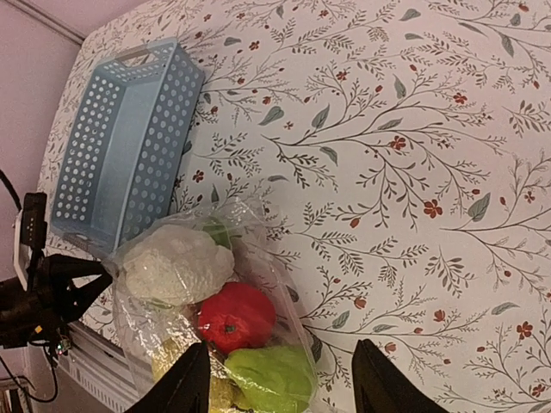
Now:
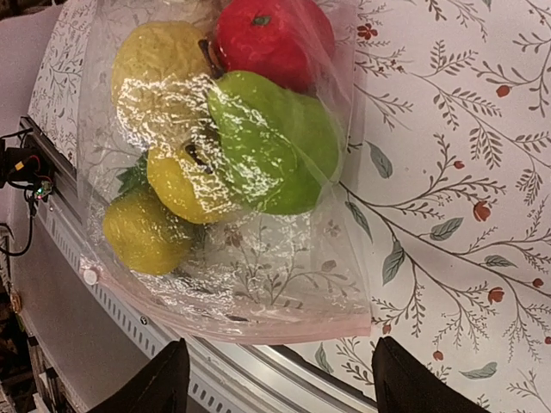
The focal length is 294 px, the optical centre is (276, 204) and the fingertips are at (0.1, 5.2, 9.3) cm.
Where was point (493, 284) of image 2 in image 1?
[385, 341]
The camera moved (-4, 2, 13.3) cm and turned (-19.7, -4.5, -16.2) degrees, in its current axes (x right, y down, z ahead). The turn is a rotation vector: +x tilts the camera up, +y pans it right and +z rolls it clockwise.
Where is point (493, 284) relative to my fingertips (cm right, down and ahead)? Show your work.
Same point in image 1: (385, 341)
Lens distortion: too large to triangulate
Estimated depth ≈ 14.8 cm
Right of the camera ≈ 13.9 cm
Down from the camera ≈ 5.1 cm
From the fingertips = (right, down, depth) - fingertips = (13.9, 5.1, 14.8) - (0.1, 5.2, 9.3) = (13.8, -0.1, 5.5) cm
Would closing now pinch that exact spot? no
